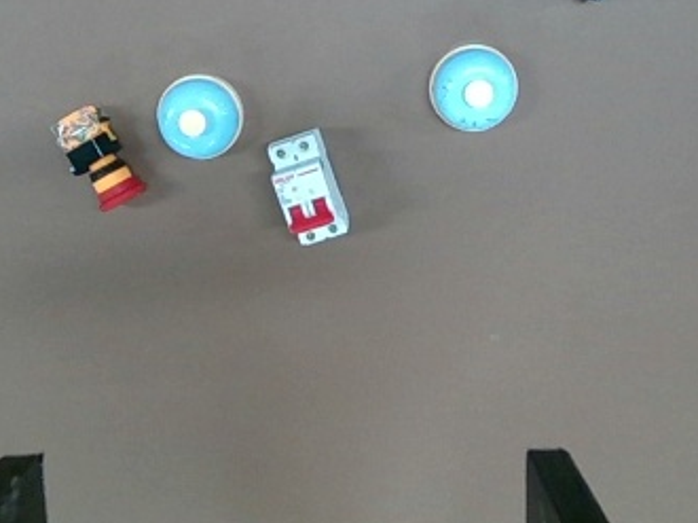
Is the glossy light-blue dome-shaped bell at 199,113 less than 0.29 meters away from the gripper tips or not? no
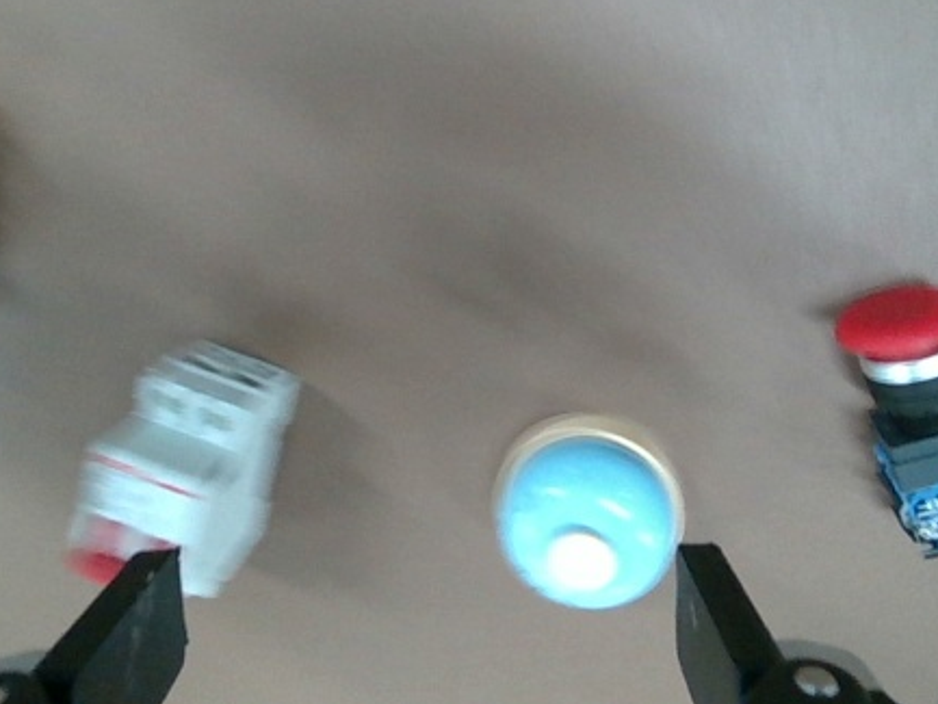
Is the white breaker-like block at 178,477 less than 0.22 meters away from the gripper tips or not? yes
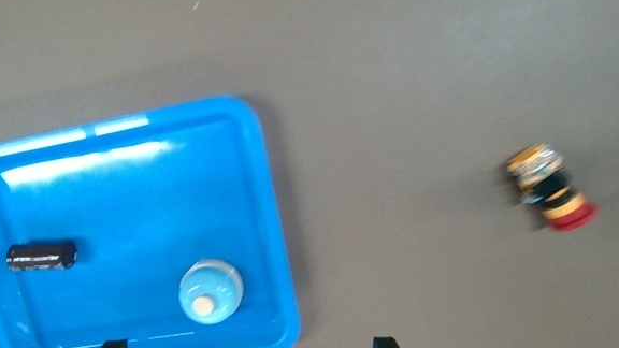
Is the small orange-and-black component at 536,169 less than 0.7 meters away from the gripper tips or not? yes
